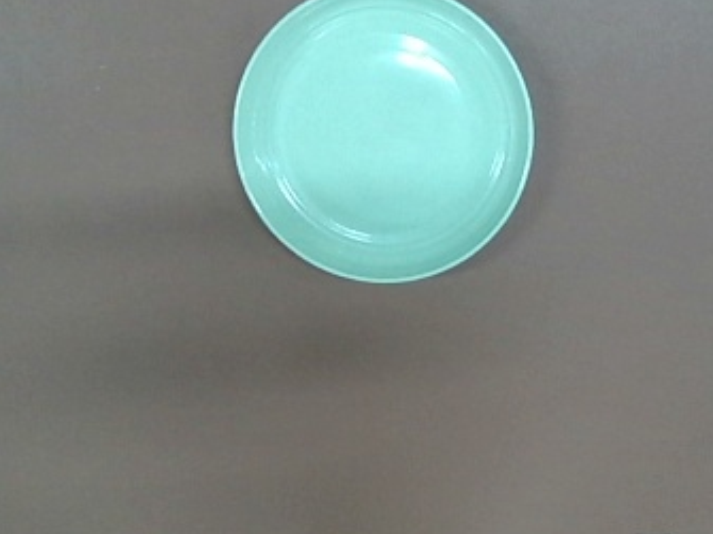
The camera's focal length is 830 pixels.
What's the distance to the surface at (x=511, y=356) from the camera position? Answer in inches. Round it. 23
how far is the surface at (x=37, y=164) from the green plate at (x=386, y=132) in real life
Answer in inches. Round it. 10
Work out how far the surface at (x=448, y=35) is from the surface at (x=211, y=115). Answer in inches. Round it. 7
Given 50in, is the surface at (x=448, y=35) nearer the camera than that? Write 1 for yes and 0 for no. 1
